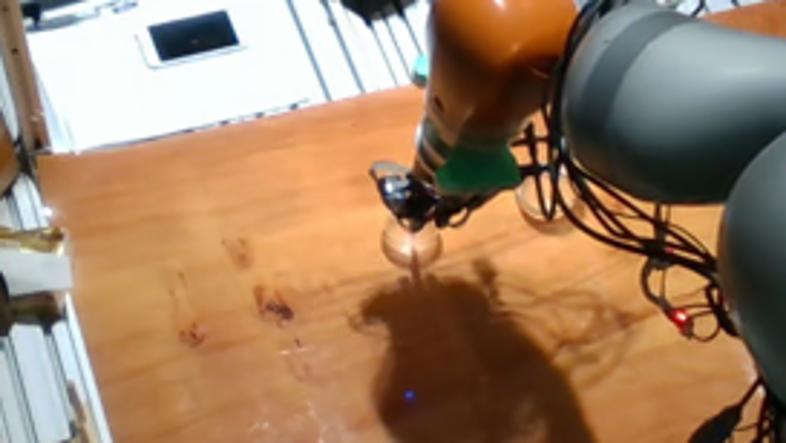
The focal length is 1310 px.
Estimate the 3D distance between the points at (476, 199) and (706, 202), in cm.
49.2
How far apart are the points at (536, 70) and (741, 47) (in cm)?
20.4
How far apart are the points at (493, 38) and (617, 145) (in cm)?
16.7
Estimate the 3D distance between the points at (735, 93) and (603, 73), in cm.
9.7
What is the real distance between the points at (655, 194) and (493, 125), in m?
0.243
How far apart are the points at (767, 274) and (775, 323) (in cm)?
3.3
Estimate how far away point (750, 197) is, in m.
0.775
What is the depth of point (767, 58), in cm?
86.9
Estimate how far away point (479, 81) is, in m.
1.052
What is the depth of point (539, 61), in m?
1.039
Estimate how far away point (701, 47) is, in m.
0.888
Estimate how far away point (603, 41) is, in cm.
92.9
